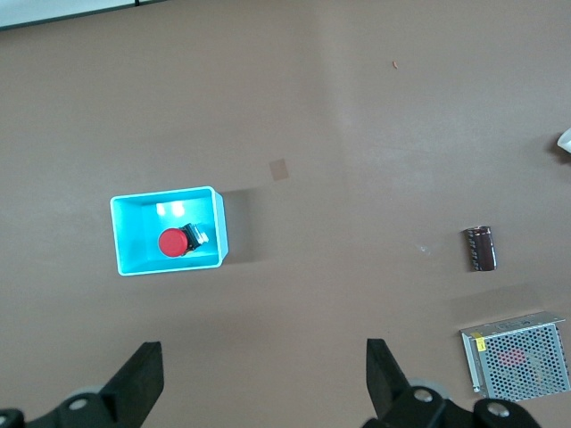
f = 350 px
find the forward offset of the red button at column 173, row 241 from the fingertips along the approach axis
(in centimeters) Use a full sentence.
Moving straight along its axis, the tool tip reaches the level of the red button at column 173, row 241 after 29.0 centimeters.
I need to line up with the red button at column 173, row 241. How far sideways? (in centimeters) Use a full sentence.
The left/right gap between the gripper fingers and the red button at column 173, row 241 measures 14.1 centimeters left.
Looking through the gripper camera, what's the vertical distance between the gripper's aim line and the red button at column 173, row 241? (in centimeters) Use a full sentence.
Seen from the wrist camera, the red button at column 173, row 241 sits off the gripper axis vertically, at 0.6 centimeters up.
